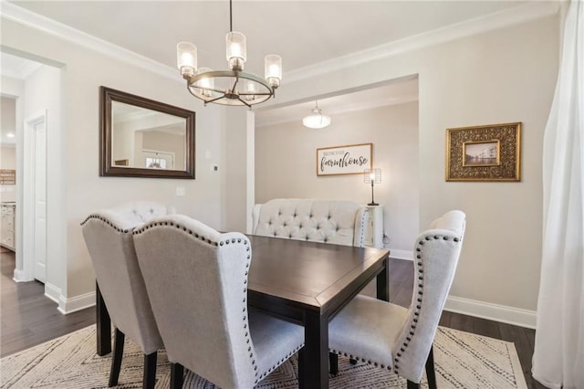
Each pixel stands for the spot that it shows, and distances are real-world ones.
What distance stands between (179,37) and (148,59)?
657 mm

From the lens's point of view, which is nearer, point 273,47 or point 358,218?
point 358,218

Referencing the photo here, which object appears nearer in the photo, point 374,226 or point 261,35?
point 261,35

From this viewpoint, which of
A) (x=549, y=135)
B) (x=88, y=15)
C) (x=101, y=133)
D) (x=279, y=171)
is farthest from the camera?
(x=279, y=171)

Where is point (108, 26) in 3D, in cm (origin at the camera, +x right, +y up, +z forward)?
(-159, 145, 232)

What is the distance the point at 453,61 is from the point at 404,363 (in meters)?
2.45

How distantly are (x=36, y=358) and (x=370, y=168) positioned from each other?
4174 millimetres

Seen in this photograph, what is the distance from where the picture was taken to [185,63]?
1.65 m

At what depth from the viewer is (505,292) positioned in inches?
86.5

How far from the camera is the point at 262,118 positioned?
5270 millimetres

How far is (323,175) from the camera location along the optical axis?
4.77m

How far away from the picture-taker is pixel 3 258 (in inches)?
167

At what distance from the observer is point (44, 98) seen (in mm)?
2834

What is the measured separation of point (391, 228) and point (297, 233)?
2.53 m

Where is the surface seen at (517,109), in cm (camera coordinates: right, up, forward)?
(180, 68, 213)

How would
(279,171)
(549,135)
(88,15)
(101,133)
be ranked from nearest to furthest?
1. (549,135)
2. (88,15)
3. (101,133)
4. (279,171)

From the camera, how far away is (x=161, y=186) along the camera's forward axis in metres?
3.15

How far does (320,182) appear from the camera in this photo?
15.8ft

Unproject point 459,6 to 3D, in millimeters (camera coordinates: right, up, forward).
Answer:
(1284, 1438, 2051)

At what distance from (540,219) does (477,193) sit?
0.45m

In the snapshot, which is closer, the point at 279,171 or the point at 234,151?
the point at 234,151

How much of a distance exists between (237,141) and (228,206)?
928mm

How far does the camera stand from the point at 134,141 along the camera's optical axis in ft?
9.41
